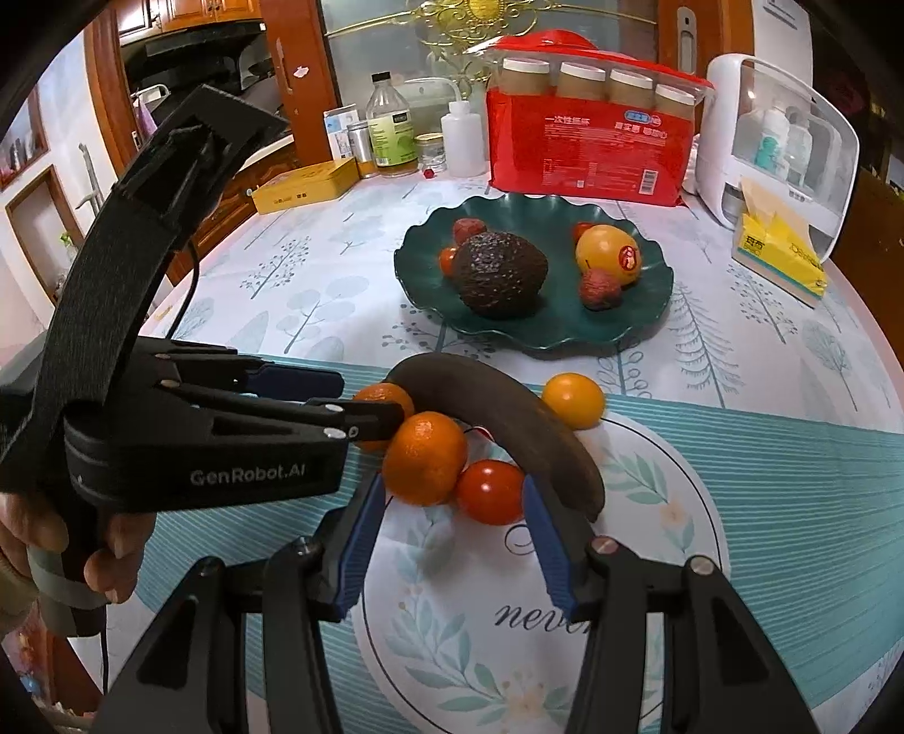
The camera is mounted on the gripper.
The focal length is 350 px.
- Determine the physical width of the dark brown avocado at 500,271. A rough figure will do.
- 0.06 metres.
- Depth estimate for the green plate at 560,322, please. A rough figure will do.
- 0.24 metres.
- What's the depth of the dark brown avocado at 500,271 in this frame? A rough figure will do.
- 0.21 metres.
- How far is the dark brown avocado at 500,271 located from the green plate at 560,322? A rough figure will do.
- 0.06 metres.
